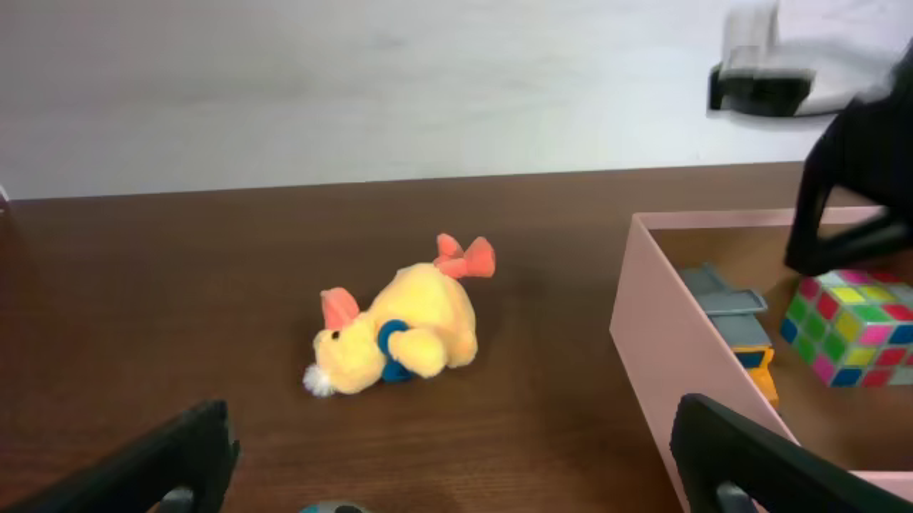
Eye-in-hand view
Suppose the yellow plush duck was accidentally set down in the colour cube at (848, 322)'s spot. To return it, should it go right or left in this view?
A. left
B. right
A
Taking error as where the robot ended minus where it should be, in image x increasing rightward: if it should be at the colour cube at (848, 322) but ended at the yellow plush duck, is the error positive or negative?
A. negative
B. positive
A
